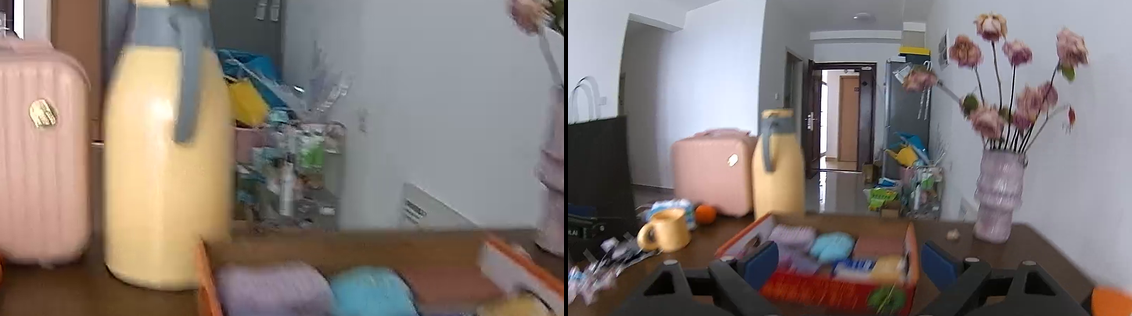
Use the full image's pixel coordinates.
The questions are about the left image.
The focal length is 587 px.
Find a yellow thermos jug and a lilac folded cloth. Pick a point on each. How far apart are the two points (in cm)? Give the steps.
Yellow thermos jug: pixel (167, 159), depth: about 57.6 cm
Lilac folded cloth: pixel (272, 288), depth: about 52.6 cm
Gap in the image plane: about 15.6 cm
Depth gap = 57.6 - 52.6 = 5.0 cm
Distance = sqrt(gap in the image plane^2 + depth gap^2) = sqrt(15.6^2 + 5.0^2) = 16.4 cm
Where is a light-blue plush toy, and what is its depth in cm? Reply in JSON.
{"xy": [374, 299], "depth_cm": 52.6}
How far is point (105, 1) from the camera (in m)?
4.598
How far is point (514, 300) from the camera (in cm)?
47.8
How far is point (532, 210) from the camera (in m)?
1.128
